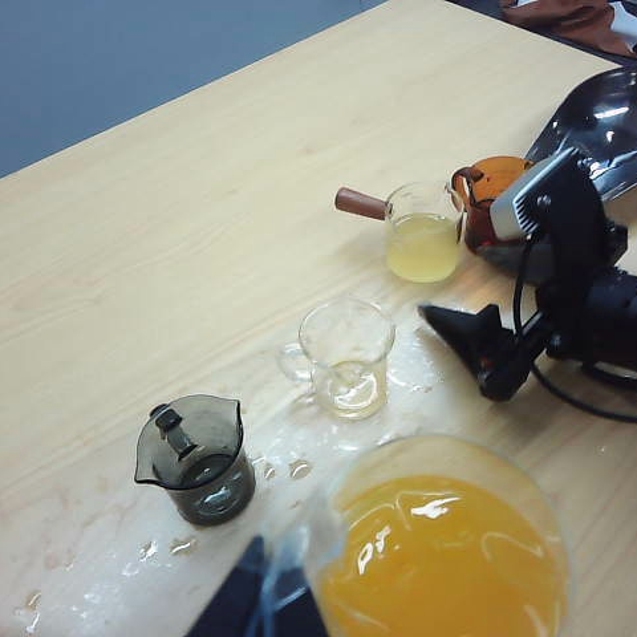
<question>Which way to the measuring cup at (424,231) from the tool tip, left or right?</question>
<answer>Right.</answer>
